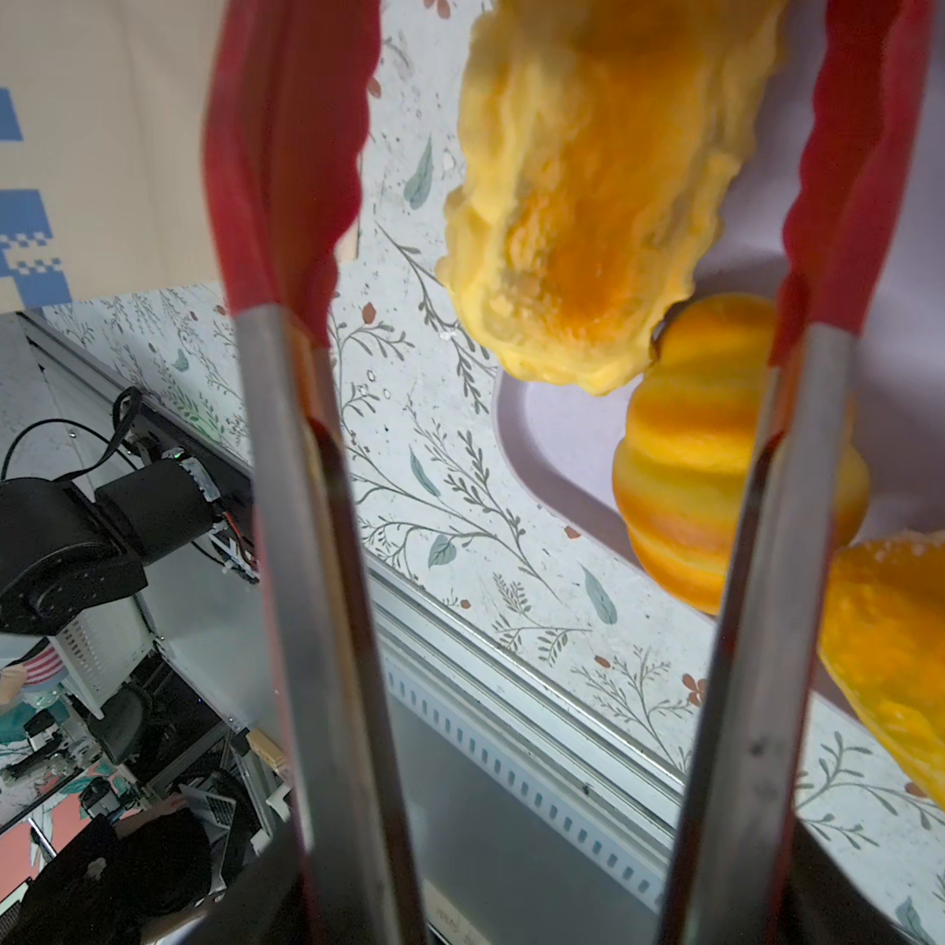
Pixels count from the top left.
Q1. If I pad the canvas so the ridged orange-and-yellow striped loaf at (694, 458) ends up centred, which side needs the extra padding, right or left?
A1. right

Q2. Working up from the photo's lower edge, would the ridged orange-and-yellow striped loaf at (694, 458) be met later than the bumpy pale-yellow long loaf at (587, 187)?
A2. no

